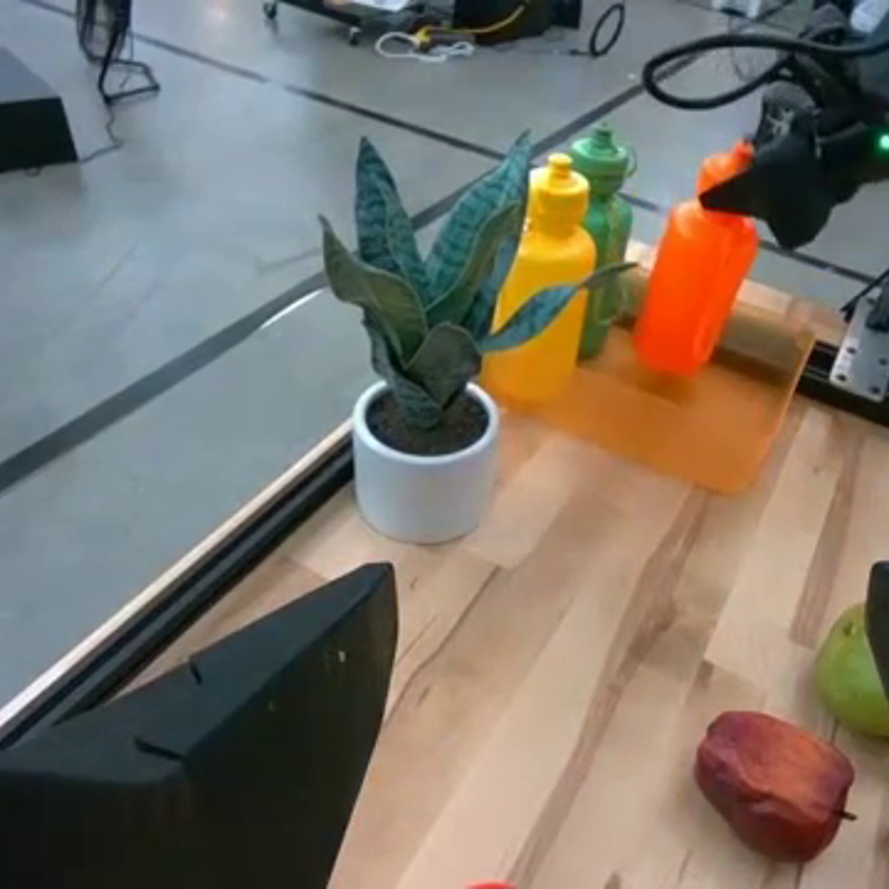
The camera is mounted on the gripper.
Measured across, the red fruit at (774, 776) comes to 0.073 m.
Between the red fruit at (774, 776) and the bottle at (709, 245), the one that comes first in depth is the red fruit.
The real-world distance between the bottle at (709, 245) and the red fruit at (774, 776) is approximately 0.383 m.
